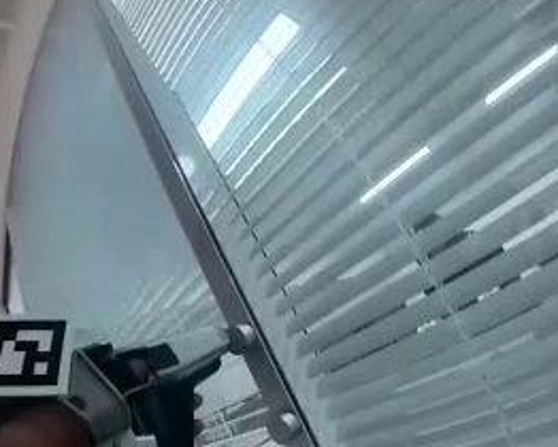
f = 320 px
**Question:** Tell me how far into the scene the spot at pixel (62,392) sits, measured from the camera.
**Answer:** 14.6 cm

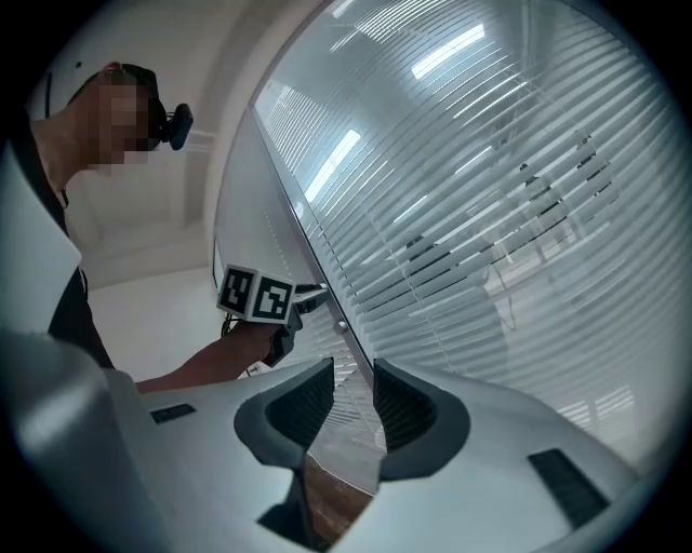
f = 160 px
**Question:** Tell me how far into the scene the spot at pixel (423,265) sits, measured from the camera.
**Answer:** 23.4 cm

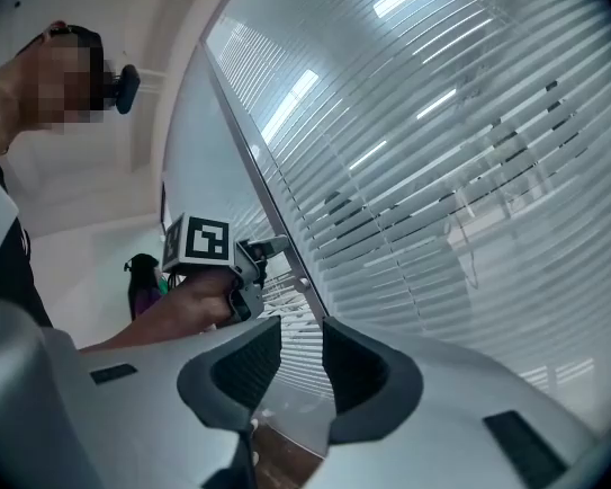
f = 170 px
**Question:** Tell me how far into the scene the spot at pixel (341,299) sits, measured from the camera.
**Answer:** 28.7 cm

